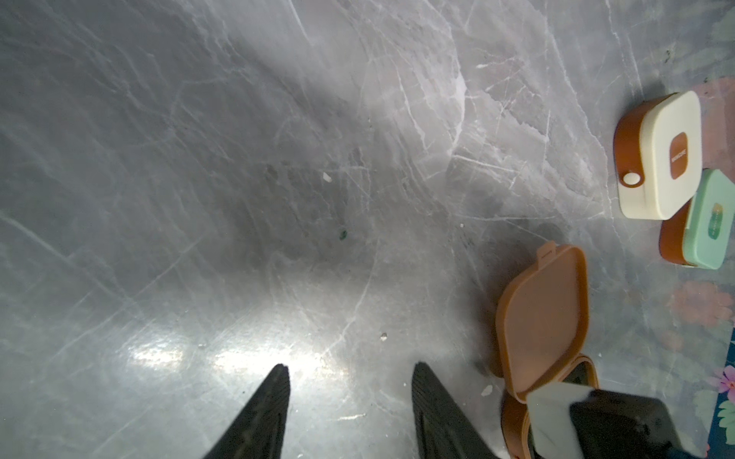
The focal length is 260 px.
The gripper tips — how far from the lid @ (542, 318)? In m, please.
0.199m

